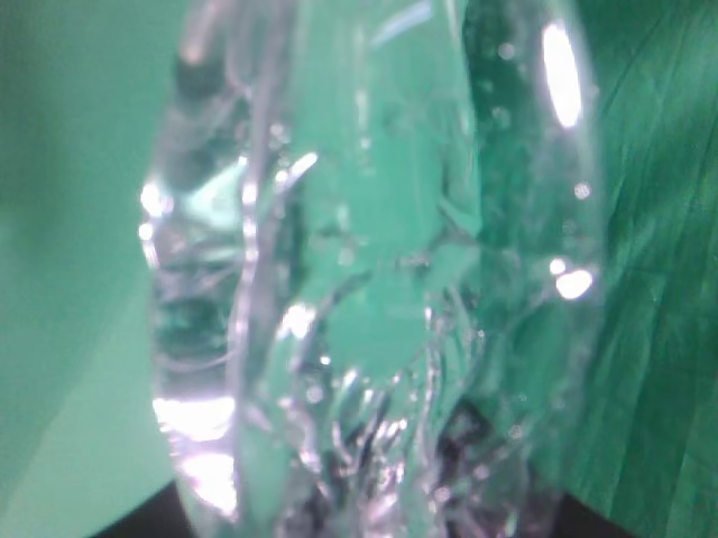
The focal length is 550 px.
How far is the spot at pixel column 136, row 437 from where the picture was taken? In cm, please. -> 23 centimetres
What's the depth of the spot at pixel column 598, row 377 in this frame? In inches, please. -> 13 inches
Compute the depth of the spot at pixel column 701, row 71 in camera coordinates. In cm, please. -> 34 centimetres
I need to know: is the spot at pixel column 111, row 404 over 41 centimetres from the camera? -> No
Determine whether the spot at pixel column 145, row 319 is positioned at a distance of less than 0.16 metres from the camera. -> No
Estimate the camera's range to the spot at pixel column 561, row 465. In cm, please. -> 34 centimetres
